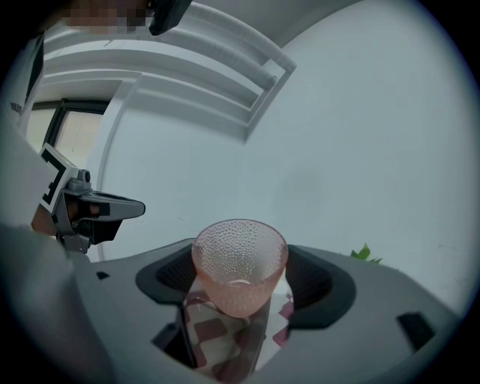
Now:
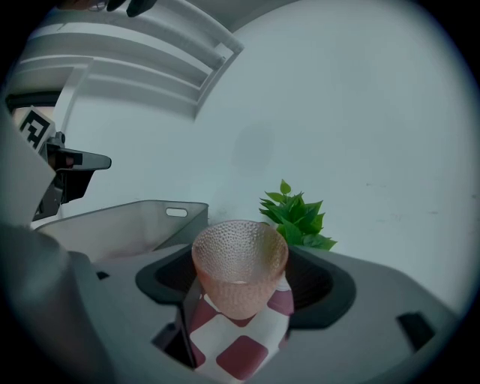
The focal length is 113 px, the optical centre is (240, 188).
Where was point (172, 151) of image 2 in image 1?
[220, 174]
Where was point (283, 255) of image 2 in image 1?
on the gripper
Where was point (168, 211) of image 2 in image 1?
hidden
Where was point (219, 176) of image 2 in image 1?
[271, 211]
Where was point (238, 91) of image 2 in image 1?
[297, 115]
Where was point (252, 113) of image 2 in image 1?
[318, 143]
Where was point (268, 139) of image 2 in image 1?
[340, 179]
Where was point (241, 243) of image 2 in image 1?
moved
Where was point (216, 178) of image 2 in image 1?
[267, 212]
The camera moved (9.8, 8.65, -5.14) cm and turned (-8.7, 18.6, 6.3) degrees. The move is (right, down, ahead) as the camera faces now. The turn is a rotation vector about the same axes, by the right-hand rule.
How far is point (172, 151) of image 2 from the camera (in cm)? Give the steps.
Match in image 1: (220, 174)
Lens distortion: too large to triangulate
Depth ≈ 72.9 cm
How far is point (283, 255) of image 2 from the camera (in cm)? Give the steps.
Match in image 1: it moves with the camera, so can't triangulate
Depth ≈ 7.5 cm
